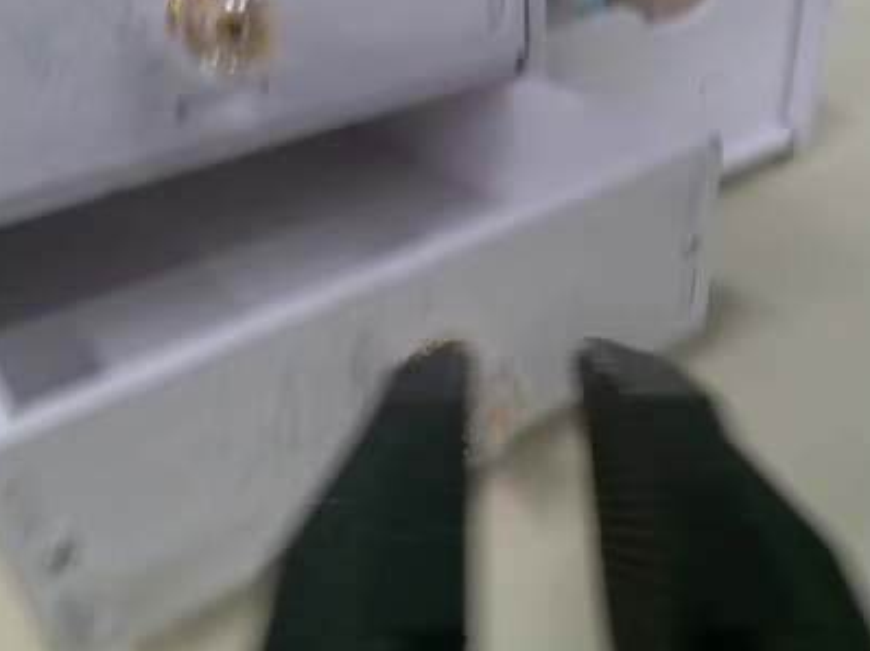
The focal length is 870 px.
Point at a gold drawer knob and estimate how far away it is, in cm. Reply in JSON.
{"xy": [217, 9], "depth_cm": 17.1}
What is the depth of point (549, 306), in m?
0.173
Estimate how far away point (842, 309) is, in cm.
23.3
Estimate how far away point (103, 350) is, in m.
0.198
